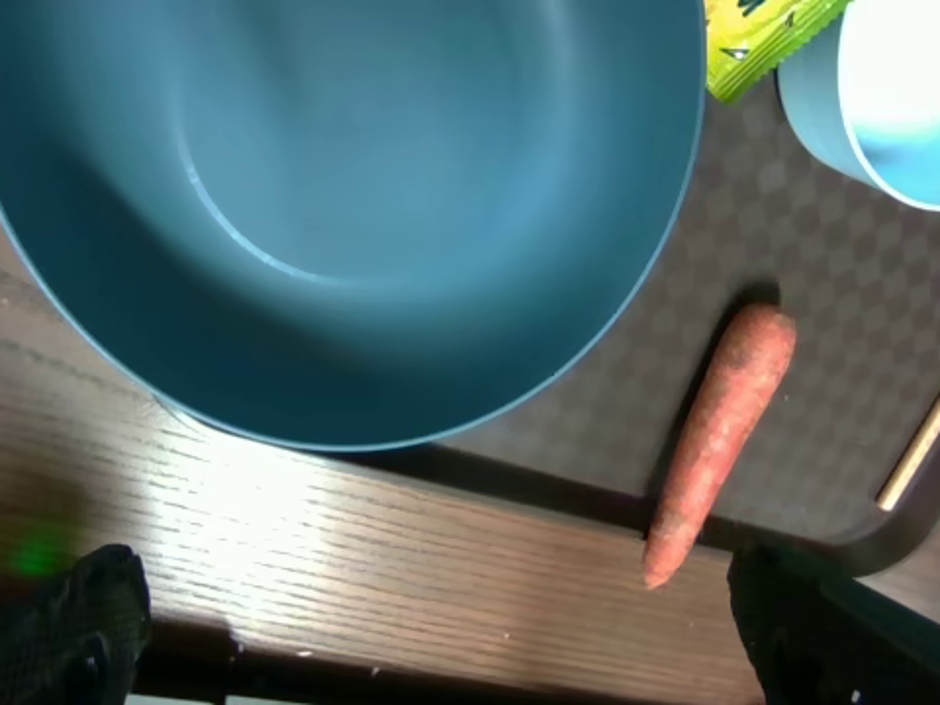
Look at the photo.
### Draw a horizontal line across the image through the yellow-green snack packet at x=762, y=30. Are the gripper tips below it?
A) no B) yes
B

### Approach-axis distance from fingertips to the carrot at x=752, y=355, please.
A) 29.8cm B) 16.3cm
B

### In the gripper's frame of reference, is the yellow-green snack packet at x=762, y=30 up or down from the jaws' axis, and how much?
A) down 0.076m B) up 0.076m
B

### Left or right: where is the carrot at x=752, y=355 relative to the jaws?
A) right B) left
A

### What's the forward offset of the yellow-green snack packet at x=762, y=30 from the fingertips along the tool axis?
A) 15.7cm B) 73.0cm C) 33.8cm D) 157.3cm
A

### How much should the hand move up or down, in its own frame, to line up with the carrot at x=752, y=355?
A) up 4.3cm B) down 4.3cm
B

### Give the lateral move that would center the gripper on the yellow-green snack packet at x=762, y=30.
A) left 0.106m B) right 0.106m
B

